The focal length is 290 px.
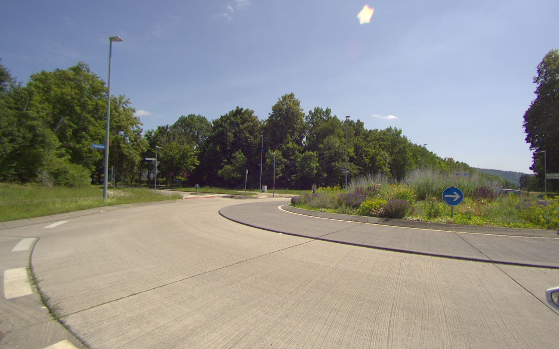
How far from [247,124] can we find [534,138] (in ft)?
158

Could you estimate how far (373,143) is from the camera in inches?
2536

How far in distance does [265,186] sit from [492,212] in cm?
3720

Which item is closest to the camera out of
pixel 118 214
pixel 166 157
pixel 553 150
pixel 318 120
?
pixel 118 214

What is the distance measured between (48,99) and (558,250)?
40.7 metres

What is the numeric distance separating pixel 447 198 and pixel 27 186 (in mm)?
25981

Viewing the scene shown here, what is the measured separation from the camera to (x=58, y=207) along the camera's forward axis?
10.8m

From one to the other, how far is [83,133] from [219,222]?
32901 millimetres

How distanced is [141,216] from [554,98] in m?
54.5

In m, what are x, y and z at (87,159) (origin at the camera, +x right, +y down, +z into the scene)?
(-26.04, -2.18, 38.50)

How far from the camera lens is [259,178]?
5355 centimetres

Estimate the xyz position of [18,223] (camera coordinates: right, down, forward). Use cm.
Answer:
(-780, 133, 849)

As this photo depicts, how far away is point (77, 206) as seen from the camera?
11.4 meters

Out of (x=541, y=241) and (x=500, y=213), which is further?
(x=500, y=213)

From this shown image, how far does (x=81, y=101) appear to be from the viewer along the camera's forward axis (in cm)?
3214

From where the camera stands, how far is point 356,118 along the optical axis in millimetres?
68269

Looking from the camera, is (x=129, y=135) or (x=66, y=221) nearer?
(x=66, y=221)

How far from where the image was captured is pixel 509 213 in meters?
8.59

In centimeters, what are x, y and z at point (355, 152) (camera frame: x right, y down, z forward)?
(1569, -483, 6043)

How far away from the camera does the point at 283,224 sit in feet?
27.4

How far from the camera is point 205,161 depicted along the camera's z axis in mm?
58138

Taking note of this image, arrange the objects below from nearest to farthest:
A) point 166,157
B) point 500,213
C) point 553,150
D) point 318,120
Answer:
1. point 500,213
2. point 553,150
3. point 166,157
4. point 318,120

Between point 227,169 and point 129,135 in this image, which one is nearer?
point 129,135
